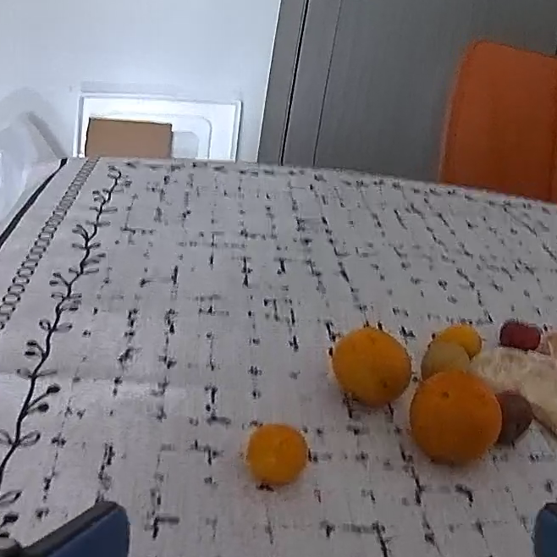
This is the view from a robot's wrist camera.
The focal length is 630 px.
- Moving the red fruit near [515, 333] which way, left or right, would make it more off-centre in the picture?
- Right
- Relative to the small orange near [454, 410], is the camera's pointing error a rightward one?
- No
